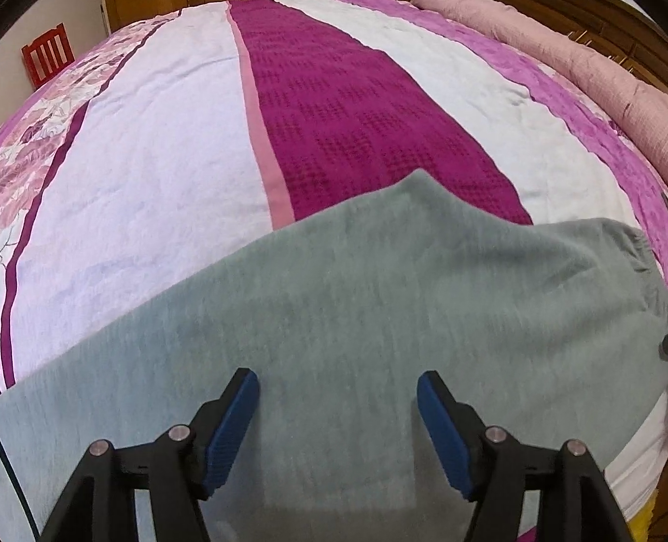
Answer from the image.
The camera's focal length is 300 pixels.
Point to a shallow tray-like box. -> Can't see any shallow tray-like box
Find the bedspread and give the pixel. -> [154, 161]
What is the depth value of the point at [512, 288]? A rough figure will do. Don't use digits. -> One hundred thirty-four millimetres
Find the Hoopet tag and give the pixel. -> Not in this picture
